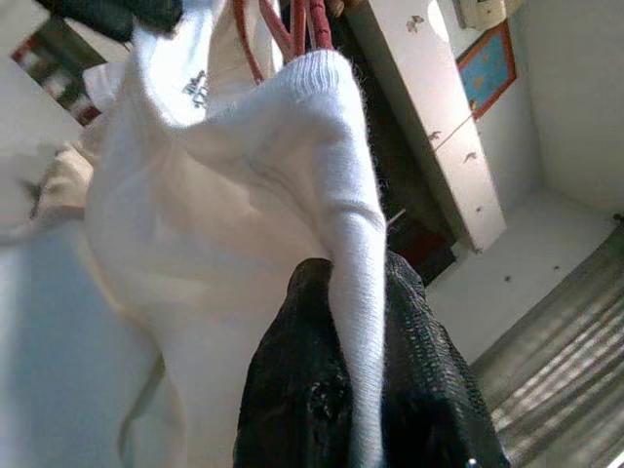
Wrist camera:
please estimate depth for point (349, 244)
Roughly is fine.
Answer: I'd estimate 6 centimetres.
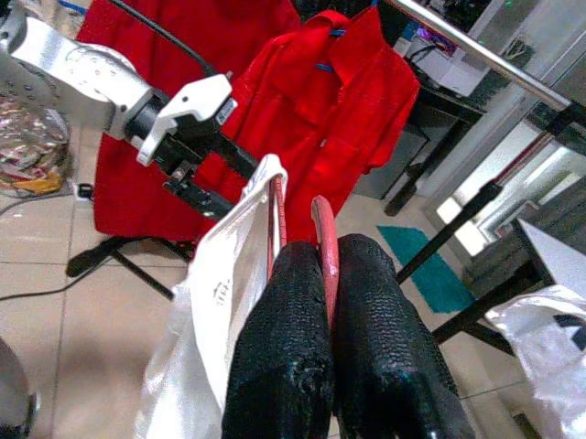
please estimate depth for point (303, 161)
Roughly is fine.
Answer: I'd estimate 81 centimetres.
